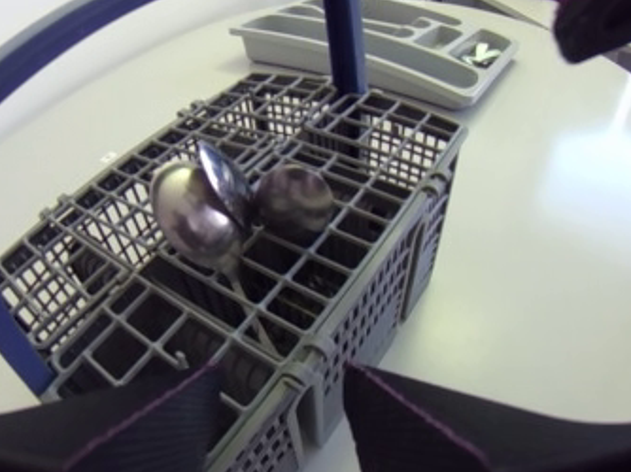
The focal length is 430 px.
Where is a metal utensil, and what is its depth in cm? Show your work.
Pixel: (197, 225)
Opposite edges: (181, 250), (231, 217)
Span in pixels = √((231 − 181)² + (250 − 217)²) = 60 px
Actual span ≈ 2.1 cm
Distance = focal length × actual span ÷ span in pixels = 430 × 2.1 ÷ 60 = 15.1 cm
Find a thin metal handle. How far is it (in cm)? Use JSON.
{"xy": [101, 6], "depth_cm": 9.1}
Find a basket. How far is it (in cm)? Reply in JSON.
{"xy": [125, 316], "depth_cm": 14.6}
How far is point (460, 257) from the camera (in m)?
0.299
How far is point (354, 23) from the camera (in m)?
0.203
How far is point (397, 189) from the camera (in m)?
0.182
